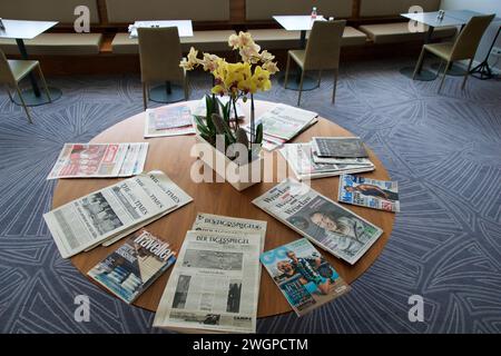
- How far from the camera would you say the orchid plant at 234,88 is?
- Looks like 1.64 m.
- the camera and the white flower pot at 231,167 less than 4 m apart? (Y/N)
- Y
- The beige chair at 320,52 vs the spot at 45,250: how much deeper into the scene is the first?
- Close to 1.17 m.
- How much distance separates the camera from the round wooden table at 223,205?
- 1.75 m from the camera.
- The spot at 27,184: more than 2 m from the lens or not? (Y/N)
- Y
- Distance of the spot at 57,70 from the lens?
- Close to 4.15 m.
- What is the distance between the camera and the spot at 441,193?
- About 2.76 m from the camera.
